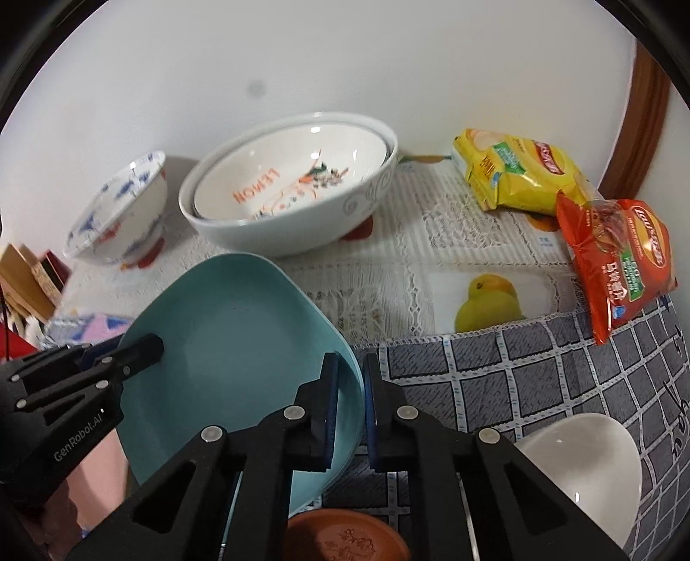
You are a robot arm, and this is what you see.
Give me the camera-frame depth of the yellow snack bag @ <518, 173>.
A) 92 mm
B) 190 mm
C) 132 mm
B

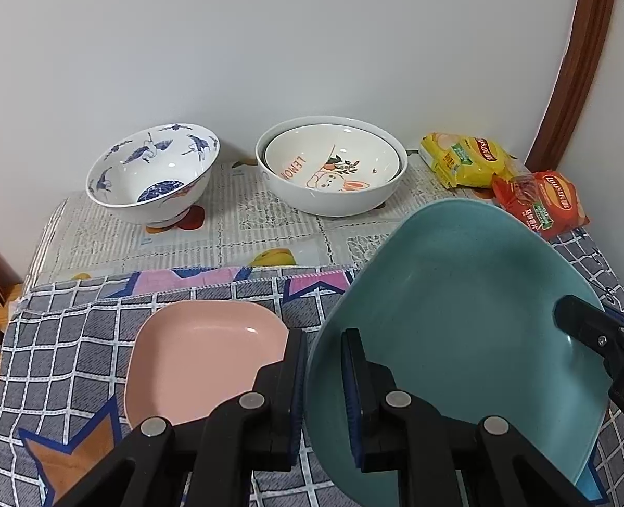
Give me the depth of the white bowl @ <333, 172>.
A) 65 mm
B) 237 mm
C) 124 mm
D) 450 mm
D

